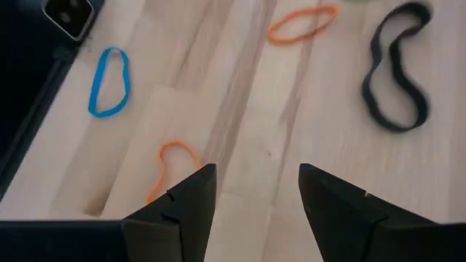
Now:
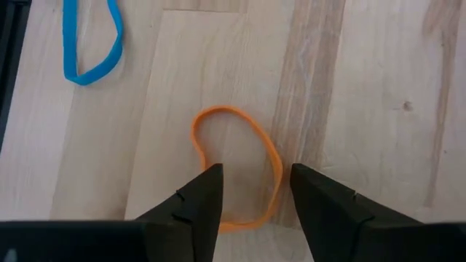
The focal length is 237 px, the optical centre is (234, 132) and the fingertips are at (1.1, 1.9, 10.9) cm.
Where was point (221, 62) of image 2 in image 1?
[182, 117]
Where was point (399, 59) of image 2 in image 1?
[268, 130]
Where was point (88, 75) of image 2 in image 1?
[102, 113]
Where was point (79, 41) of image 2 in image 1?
[100, 92]
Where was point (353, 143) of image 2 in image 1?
[241, 172]
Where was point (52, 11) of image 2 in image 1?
[86, 67]
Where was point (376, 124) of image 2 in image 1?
[254, 162]
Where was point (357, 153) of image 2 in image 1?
[243, 178]
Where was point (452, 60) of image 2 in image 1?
[291, 133]
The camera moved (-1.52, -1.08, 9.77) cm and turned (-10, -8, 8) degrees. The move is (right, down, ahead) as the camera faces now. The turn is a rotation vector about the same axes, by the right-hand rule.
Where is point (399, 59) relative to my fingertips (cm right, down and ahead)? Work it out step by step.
Match in image 1: (268, 130)
Lens distortion: small
Corrected for the turn = (268, 130) rotated by (10, 8, -8) degrees = (300, 80)
Disparity in x = 300 - 399 = -99 px
Pixels from centre = 300 - 234 = 66 px
Depth = (focal length * move right - pixels from centre * move ahead) / disparity = (237 * (-1.52) - 66 * 9.77) / (-99) = (-360.24 - 644.82) / (-99) = -1005.06 / (-99) = 10.2 cm
Right of the camera = (x - centre x) * depth / focal length = (399 - 234) * 10.2 / 237 = 7.1 cm
Down from the camera = (y - centre y) * depth / focal length = (59 - 132) * 10.2 / 237 = -3.1 cm
Offset = (right, down, depth) - fingertips = (7.1, -3.1, 10.2) - (1.1, 1.9, 10.9) = (6.0, -5.0, -0.7) cm
Between the fingers? no
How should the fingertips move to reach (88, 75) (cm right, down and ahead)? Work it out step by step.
Match in image 1: (102, 113)
Lens distortion: small
Corrected for the turn = (102, 113) rotated by (10, 8, -8) degrees = (136, 89)
Disparity in x = 136 - 88 = 48 px
Pixels from centre = 136 - 234 = -98 px
Depth = (focal length * move right - pixels from centre * move ahead) / disparity = (237 * (-1.52) - (-98) * 9.77) / 48 = (-360.24 - (-957.46)) / 48 = 597.22 / 48 = 12.4 cm
Right of the camera = (x - centre x) * depth / focal length = (88 - 234) * 12.4 / 237 = -7.6 cm
Down from the camera = (y - centre y) * depth / focal length = (75 - 132) * 12.4 / 237 = -3.0 cm
Offset = (right, down, depth) - fingertips = (-7.6, -3.0, 12.4) - (1.1, 1.9, 10.9) = (-8.7, -4.9, 1.5) cm
Between the fingers? no
